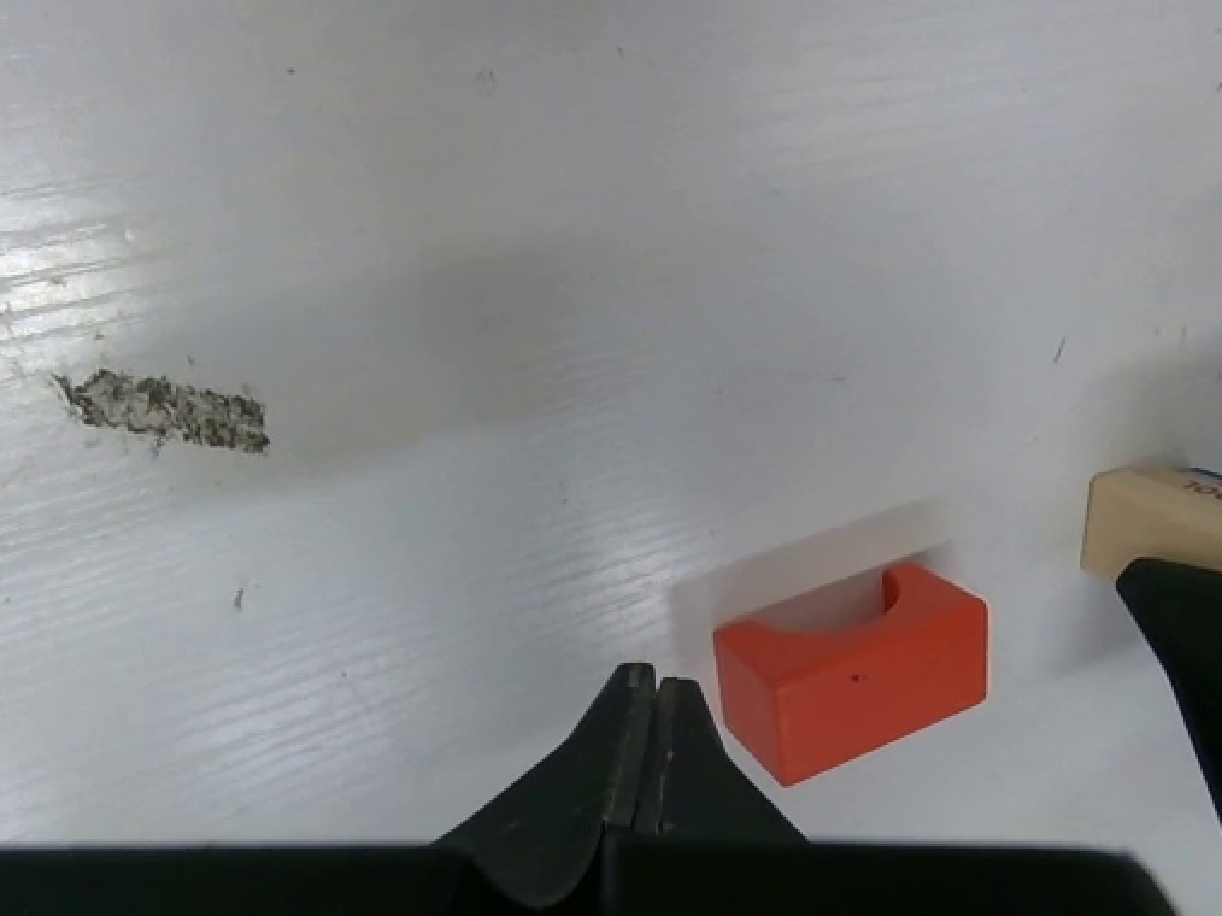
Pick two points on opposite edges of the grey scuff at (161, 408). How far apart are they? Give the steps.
Real span ≈ 1.2 cm
Edges: (157, 444), (165, 378)
Apparent span = √((165 − 157)² + (444 − 378)²) = 66 px
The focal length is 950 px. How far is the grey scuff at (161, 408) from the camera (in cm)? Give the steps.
Distance = focal length × real span / apparent span = 950 × 1.2 / 66 = 17.3 cm
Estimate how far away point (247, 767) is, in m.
0.190
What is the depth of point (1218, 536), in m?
0.236
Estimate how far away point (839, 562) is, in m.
0.239
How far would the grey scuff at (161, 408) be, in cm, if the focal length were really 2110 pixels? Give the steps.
Distance = focal length × real span / apparent span = 2110 × 1.2 / 66 = 38.4 cm
